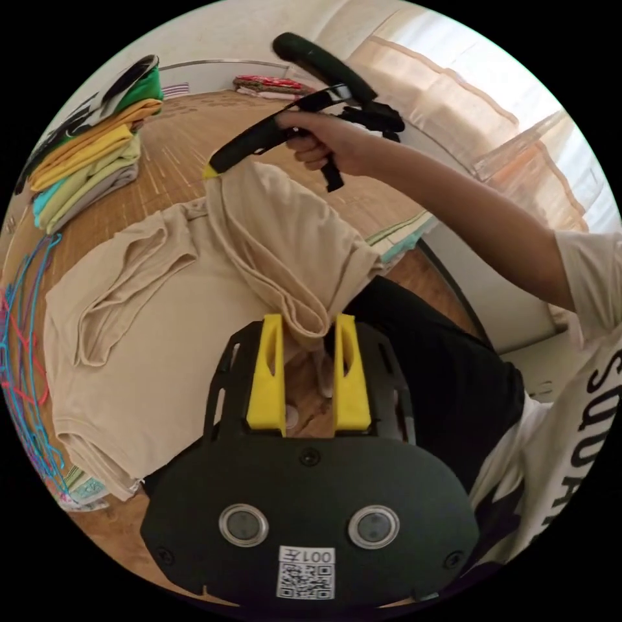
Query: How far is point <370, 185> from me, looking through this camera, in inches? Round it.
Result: 18 in.
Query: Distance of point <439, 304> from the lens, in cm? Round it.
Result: 139 cm.
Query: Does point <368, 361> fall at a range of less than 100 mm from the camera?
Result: Yes.
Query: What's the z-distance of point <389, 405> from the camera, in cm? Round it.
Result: 7 cm.
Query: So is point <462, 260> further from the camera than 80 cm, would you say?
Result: Yes.
